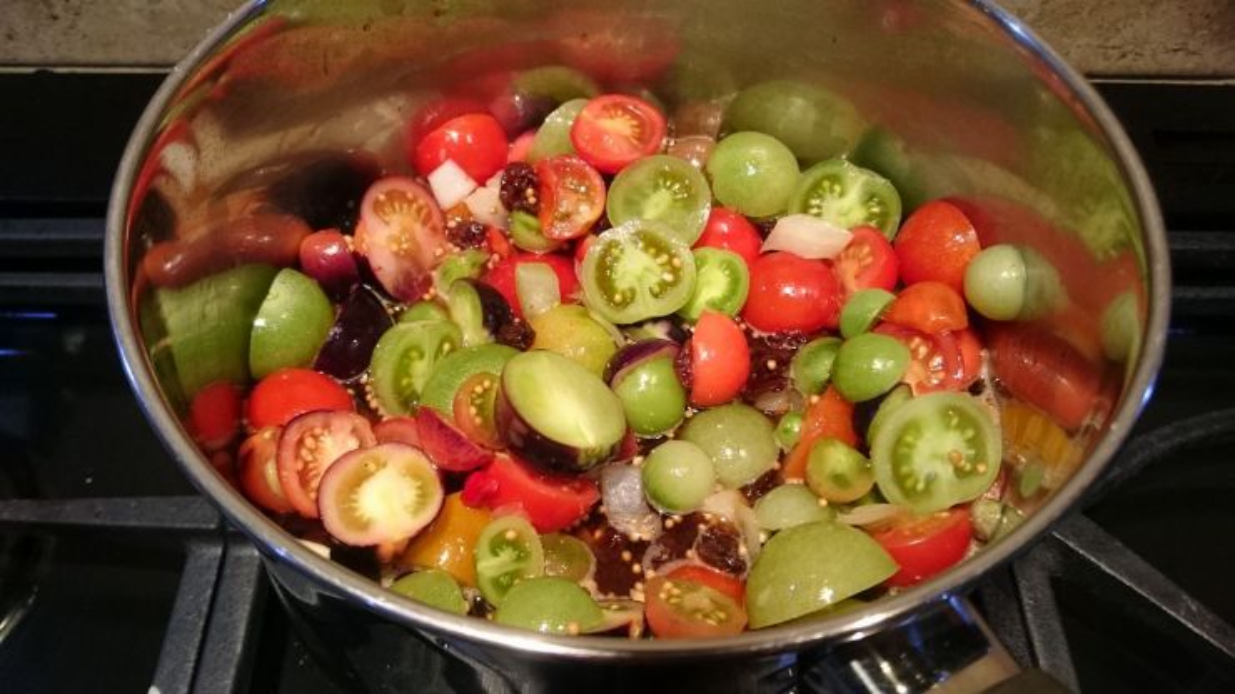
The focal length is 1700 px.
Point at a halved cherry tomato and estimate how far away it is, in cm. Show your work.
Location: (531, 492)
Edges: (466, 481), (594, 504)
Span in the image = √((594 - 466)² + (504 - 481)²) = 130 px
True span ≈ 3.1 cm
Distance = focal length · true span / span in the image = 1700 · 3.1 / 130 = 40.5 cm
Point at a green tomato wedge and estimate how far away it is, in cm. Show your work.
Location: (811, 571)
Edges: (746, 596), (878, 546)
Span in the image = √((878 - 746)² + (596 - 546)²) = 141 px
True span ≈ 3.1 cm
Distance = focal length · true span / span in the image = 1700 · 3.1 / 141 = 37.4 cm
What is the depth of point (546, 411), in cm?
38.4
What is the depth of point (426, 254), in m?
0.45
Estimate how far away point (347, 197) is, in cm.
46.1
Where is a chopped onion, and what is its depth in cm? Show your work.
Location: (806, 237)
Edges: (768, 234), (851, 237)
Span in the image = √((851 - 768)² + (237 - 234)²) = 83 px
True span ≈ 2.2 cm
Distance = focal length · true span / span in the image = 1700 · 2.2 / 83 = 45.1 cm
